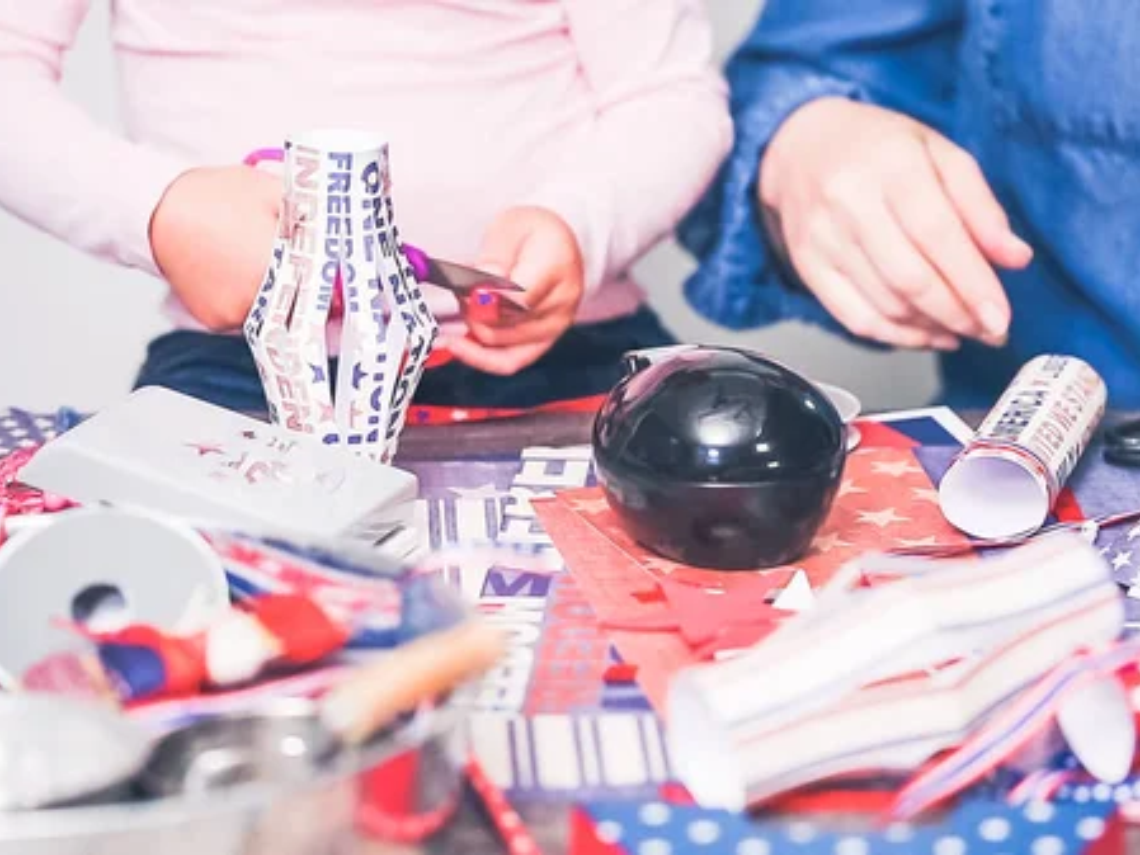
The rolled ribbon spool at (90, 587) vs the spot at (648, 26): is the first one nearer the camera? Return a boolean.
true
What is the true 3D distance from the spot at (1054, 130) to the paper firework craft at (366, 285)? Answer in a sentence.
The distance of the spot at (1054, 130) from the paper firework craft at (366, 285) is about 59.6 centimeters.
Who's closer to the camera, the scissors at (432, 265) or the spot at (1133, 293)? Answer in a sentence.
Of the spot at (1133, 293) and the scissors at (432, 265), the one nearer the lens is the scissors at (432, 265).
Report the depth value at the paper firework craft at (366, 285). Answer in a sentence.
In camera coordinates, the paper firework craft at (366, 285) has a depth of 117.1 centimeters.
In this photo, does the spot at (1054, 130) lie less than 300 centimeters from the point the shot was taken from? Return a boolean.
true
